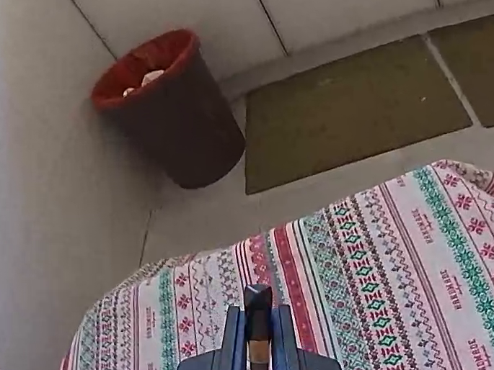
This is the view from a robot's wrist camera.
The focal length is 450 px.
Suppose the picture is shown in a mirror. Does the patterned cloth at (456, 317) then appear on the left?
=> yes
Turning the camera which way, right or left, would succeed in moving the patterned cloth at (456, 317) toward the centre of the frame?
=> right
